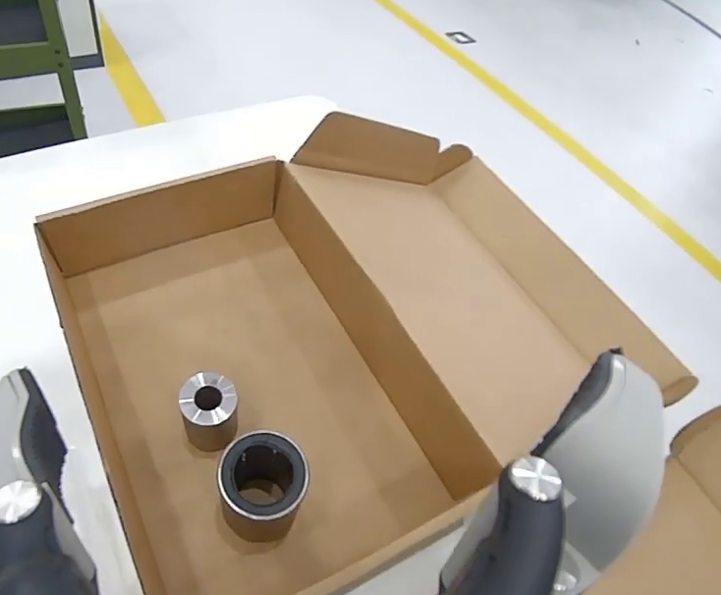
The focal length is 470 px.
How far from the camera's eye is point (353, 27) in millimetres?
2067

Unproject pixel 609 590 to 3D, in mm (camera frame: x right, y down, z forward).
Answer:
(140, 164, 260)

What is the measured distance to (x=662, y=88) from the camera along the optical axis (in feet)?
7.552

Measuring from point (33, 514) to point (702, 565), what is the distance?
1.302ft

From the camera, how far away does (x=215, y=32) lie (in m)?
1.843

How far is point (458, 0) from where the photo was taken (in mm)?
2463

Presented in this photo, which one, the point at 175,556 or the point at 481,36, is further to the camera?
the point at 481,36

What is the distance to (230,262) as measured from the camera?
41.7cm

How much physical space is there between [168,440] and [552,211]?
147.9cm

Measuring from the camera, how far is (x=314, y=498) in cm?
30.9

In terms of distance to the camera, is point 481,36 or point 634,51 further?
point 634,51

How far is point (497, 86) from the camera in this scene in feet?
6.490

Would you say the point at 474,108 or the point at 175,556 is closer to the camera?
the point at 175,556

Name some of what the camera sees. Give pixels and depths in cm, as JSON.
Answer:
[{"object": "open brown cardboard box", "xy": [144, 302], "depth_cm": 37.5}, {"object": "small silver metal cylinder", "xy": [210, 409], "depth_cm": 30.0}]

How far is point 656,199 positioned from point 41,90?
2.129 meters

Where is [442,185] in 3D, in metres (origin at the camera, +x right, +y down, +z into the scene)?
(0.087, -0.124, 0.549)

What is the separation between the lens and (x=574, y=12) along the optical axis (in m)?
2.678

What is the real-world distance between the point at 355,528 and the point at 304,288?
0.666ft
